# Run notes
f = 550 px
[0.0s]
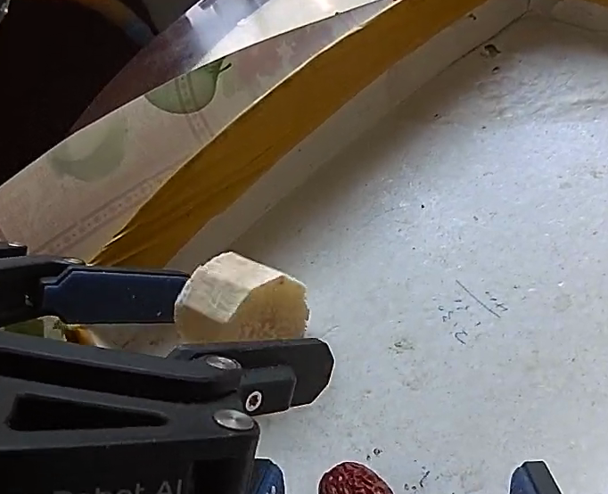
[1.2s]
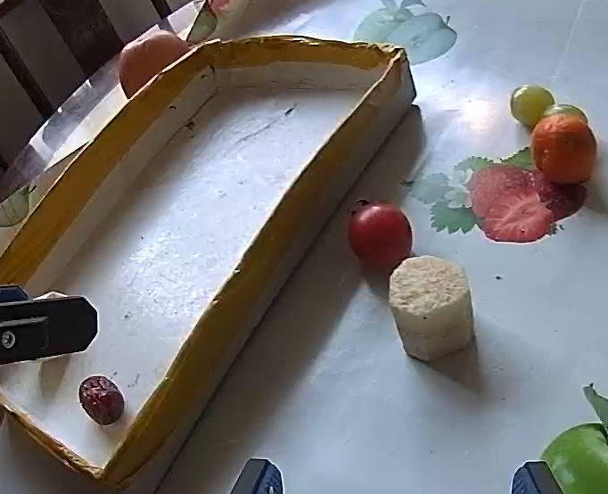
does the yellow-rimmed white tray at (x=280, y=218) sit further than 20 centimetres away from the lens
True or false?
true
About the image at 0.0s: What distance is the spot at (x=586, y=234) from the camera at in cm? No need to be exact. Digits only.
19
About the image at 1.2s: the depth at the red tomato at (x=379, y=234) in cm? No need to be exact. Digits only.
25
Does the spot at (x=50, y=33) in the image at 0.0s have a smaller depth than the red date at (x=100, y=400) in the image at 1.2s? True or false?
false
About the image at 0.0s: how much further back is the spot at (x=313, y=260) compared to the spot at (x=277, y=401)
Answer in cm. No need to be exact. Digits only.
9
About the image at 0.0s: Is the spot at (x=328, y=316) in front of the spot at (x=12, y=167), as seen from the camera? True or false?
true
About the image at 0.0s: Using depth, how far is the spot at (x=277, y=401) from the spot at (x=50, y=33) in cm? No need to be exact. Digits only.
122
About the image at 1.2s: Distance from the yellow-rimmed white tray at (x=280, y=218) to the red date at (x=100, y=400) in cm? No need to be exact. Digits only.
12
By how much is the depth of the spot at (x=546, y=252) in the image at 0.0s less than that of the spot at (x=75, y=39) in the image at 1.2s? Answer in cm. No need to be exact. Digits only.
97
